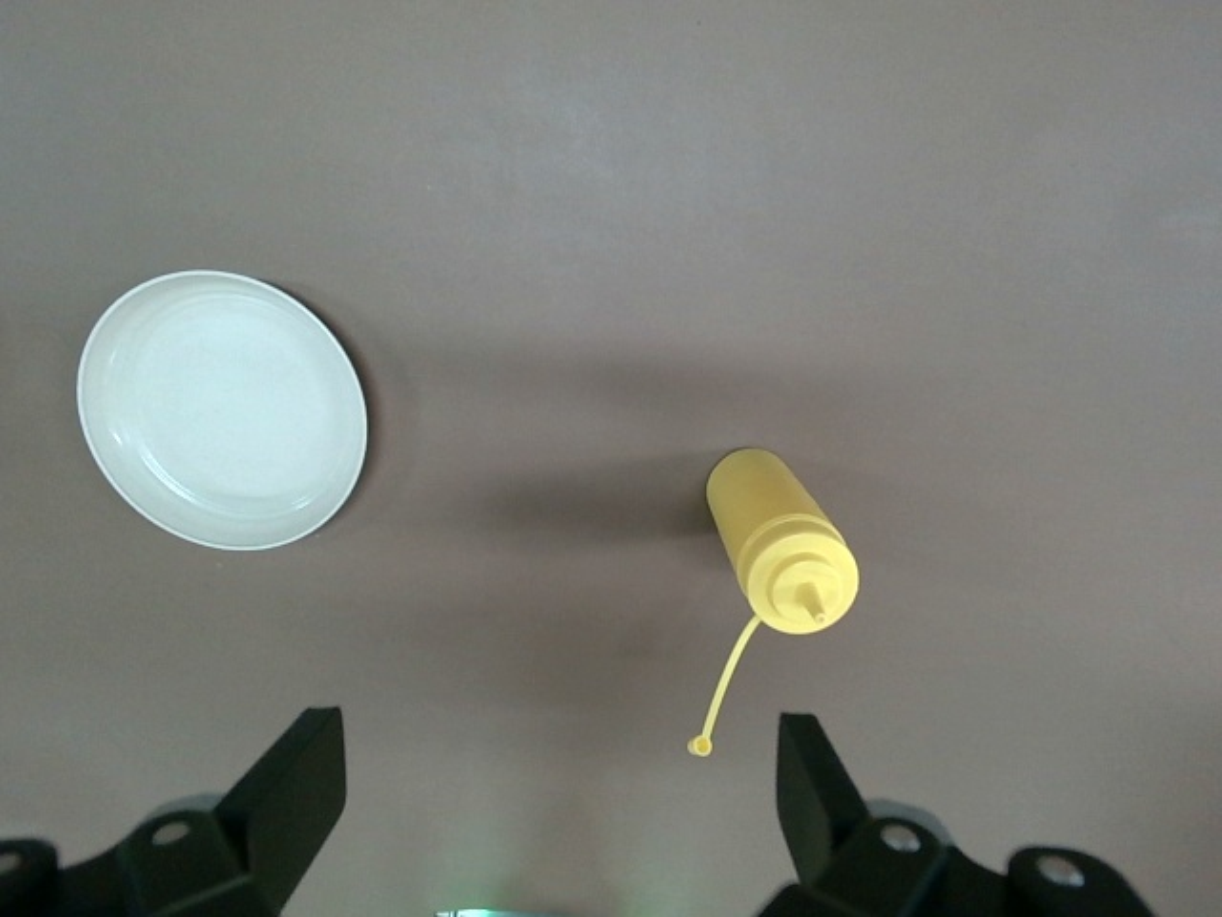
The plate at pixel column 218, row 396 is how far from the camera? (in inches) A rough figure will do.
The depth is 21 in.

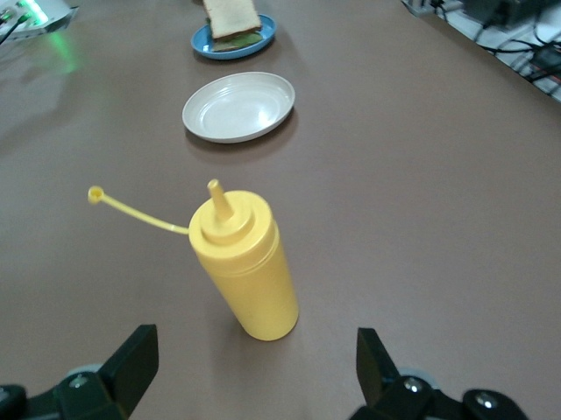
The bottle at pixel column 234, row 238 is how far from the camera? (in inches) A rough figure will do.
The depth is 9 in.

